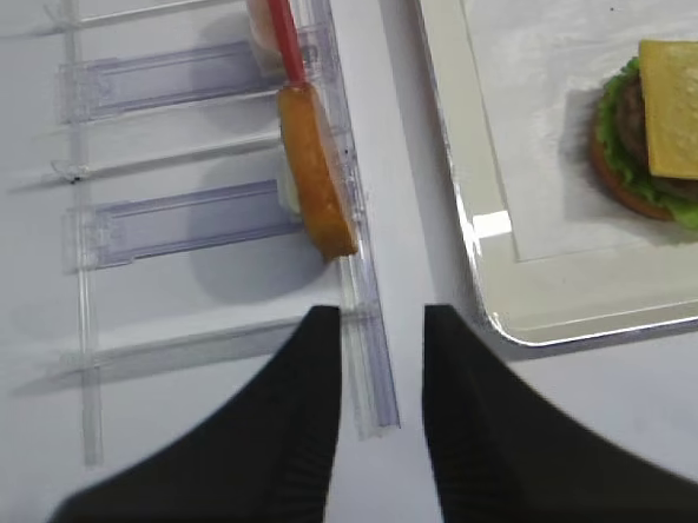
Where is the bottom bun located at x=630, y=199 left-right relative to the gripper fingers, and how far?
[A] left: 0.15 metres
[B] right: 0.15 metres
[B] right: 0.15 metres
What's the approach distance from the fingertips to the meat patty located at x=630, y=113?
[A] 0.21 metres
[B] 0.45 metres
[A] 0.21 metres
Tell me how much farther the gripper must advance to line up with the bottom bun located at x=630, y=199.
[A] 0.36 metres
[B] 0.21 metres
[C] 0.13 metres
[B] 0.21 metres
The meat patty located at x=630, y=113 is the target. How far do I shift sideways and vertically to align?
[A] left: 0.14 metres, up: 0.00 metres
[B] right: 0.14 metres, up: 0.00 metres
[B] right: 0.14 metres, up: 0.00 metres
